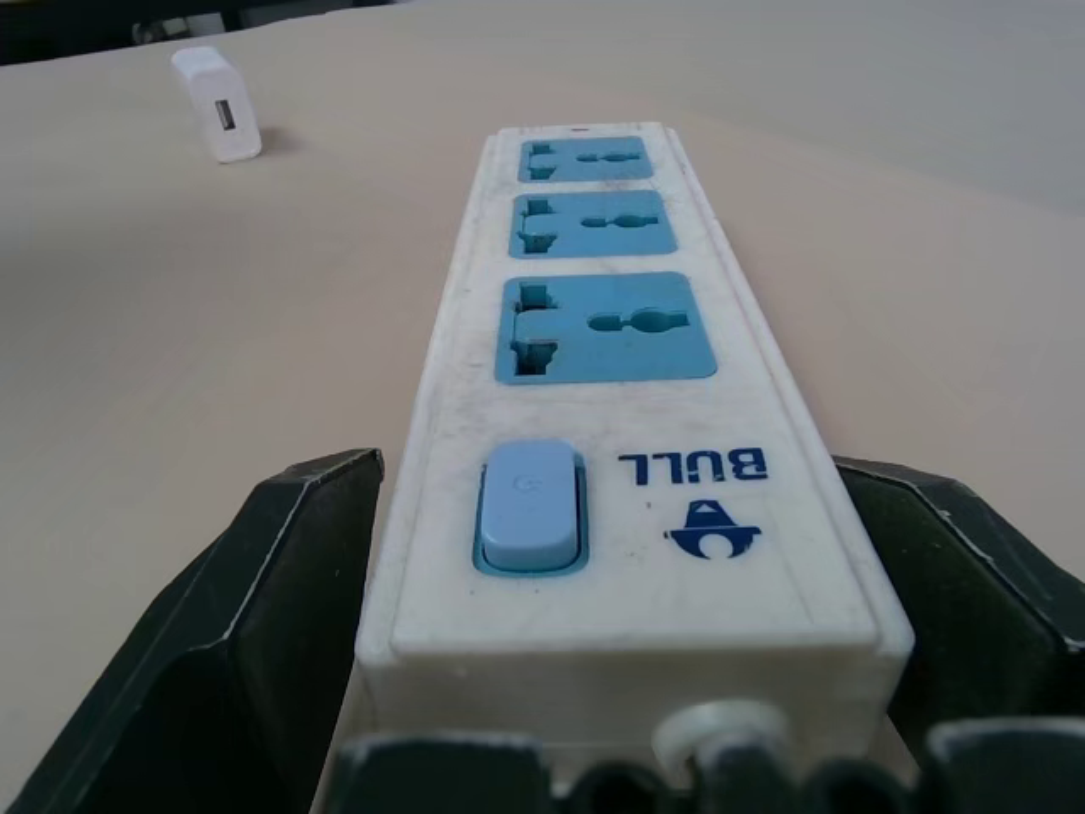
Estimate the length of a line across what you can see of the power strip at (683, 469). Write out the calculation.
True span ≈ 5.6 cm
Opposite edges: (415, 401), (854, 512)
Apparent span = √((854 - 415)² + (512 - 401)²) = 453 px
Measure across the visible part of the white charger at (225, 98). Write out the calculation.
True span ≈ 2.2 cm
Opposite edges: (196, 112), (246, 90)
Apparent span = √((246 - 196)² + (112 - 90)²) = 55 px
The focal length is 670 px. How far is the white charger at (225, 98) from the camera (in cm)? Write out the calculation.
Depth = focal length · true span / apparent span = 670 · 2.2 / 55 = 26.8 cm
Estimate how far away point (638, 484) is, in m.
0.08
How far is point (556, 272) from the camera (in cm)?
11.9
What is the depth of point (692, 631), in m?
0.06
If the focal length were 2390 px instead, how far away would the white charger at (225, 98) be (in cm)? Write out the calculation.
Depth = focal length · true span / apparent span = 2390 · 2.2 / 55 = 95.6 cm
